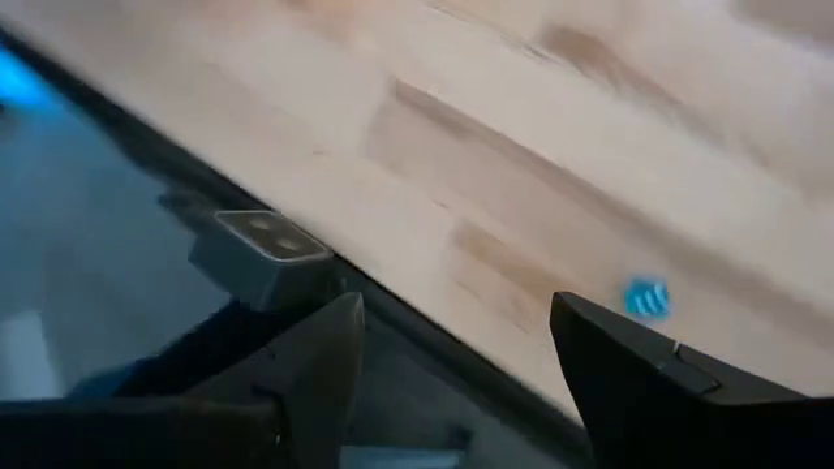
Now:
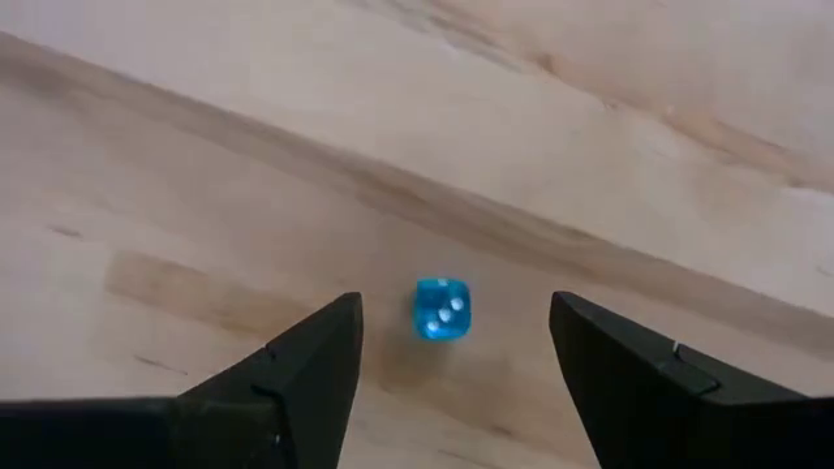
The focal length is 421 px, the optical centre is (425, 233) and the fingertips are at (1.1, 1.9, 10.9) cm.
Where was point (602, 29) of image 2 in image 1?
out of view
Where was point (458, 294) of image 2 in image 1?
[664, 291]
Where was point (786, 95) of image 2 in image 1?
out of view
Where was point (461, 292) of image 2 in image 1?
[666, 290]
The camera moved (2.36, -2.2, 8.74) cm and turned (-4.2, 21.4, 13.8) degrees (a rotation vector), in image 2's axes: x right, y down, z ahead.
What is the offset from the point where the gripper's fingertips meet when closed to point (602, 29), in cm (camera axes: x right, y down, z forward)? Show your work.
In image 1: out of view, so can't triangulate
Estimated depth ≈ 12.6 cm
Right of the camera = (x − centre x) × depth ÷ focal length = (602 − 425) × 12.6 ÷ 421 = 5.3 cm
Down from the camera = (y − centre y) × depth ÷ focal length = (29 − 233) × 12.6 ÷ 421 = -6.1 cm
Offset = (right, down, depth) − fingertips = (5.3, -6.1, 12.6) − (1.1, 1.9, 10.9) = (4.2, -8.0, 1.7) cm
If I closed now, would that point be between the fingertips? no
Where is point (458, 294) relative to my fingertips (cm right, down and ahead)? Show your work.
In image 1: (664, 291)
Lens distortion: small
With the camera's turn undone = (664, 291) rotated by (4.2, -21.4, -13.8) degrees = (489, 221)
Shift in y = 221 − 294 = -73 px
Pixels from centre = 221 − 233 = -12 px
Depth = (focal length × move down − pixels from centre × move ahead) ÷ shift = (421 × (-2.2) − (-12) × 8.74) ÷ (-73) = (-926.2 − (-104.88)) ÷ (-73) = -821.32 ÷ (-73) = 11.3 cm
Right of the camera = (x − centre x) × depth ÷ focal length = (458 − 425) × 11.3 ÷ 421 = 0.9 cm
Down from the camera = (y − centre y) × depth ÷ focal length = (294 − 233) × 11.3 ÷ 421 = 1.6 cm
Offset = (right, down, depth) − fingertips = (0.9, 1.6, 11.3) − (1.1, 1.9, 10.9) = (-0.2, -0.3, 0.4) cm
If I closed now, would that point be between the fingertips? yes
